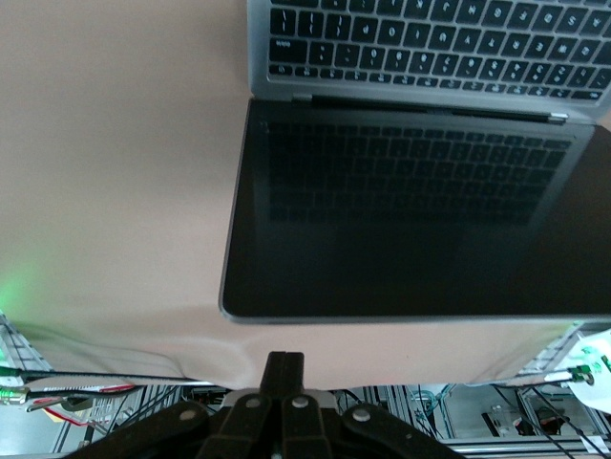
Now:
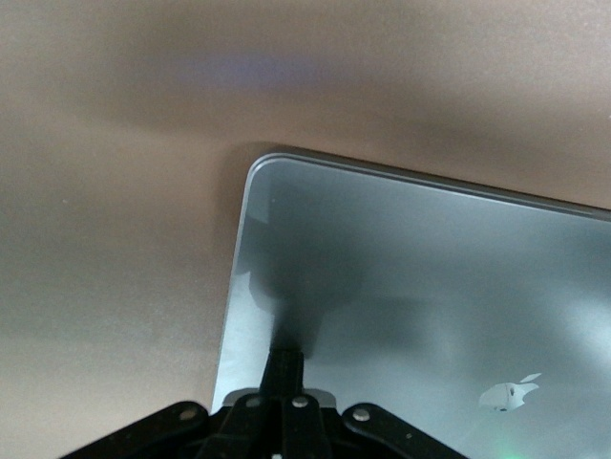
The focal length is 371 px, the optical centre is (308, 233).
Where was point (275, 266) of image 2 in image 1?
out of view
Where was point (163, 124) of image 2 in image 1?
out of view
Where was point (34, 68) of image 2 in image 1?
out of view
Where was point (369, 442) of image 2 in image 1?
on the gripper
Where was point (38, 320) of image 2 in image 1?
out of view
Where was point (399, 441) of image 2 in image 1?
on the gripper
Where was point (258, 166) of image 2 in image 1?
out of view
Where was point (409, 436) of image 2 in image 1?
on the gripper
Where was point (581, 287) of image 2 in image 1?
out of view
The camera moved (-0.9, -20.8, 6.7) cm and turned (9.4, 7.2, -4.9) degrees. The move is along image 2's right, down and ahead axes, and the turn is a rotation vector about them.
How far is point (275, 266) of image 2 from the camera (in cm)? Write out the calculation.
In image 1: out of view, so can't triangulate
Estimated depth: about 14.0 cm
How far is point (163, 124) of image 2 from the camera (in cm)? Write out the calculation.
In image 1: out of view, so can't triangulate
Estimated depth: about 10.9 cm
